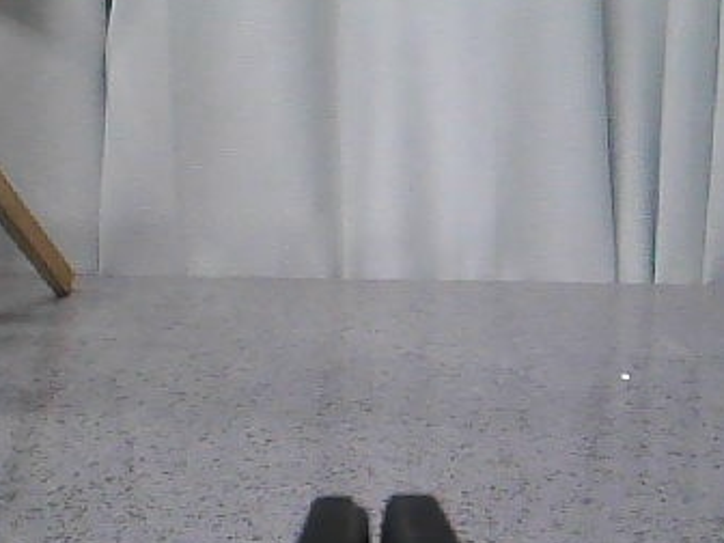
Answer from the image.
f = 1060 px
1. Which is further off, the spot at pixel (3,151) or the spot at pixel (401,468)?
Between the spot at pixel (3,151) and the spot at pixel (401,468), the more distant from the lens is the spot at pixel (3,151).
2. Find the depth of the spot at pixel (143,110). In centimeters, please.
The camera is separated from the spot at pixel (143,110) by 74.9 cm.
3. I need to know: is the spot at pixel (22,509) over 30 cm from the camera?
yes
